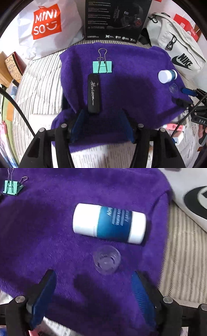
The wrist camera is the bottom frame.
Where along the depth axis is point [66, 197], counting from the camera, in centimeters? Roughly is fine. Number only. 19
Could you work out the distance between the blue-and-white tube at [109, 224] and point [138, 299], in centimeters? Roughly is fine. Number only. 8
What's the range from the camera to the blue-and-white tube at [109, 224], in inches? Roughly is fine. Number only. 5
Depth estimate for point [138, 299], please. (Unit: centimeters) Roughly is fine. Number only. 10
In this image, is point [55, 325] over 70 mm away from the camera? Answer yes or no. yes
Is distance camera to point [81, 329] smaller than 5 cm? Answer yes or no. no
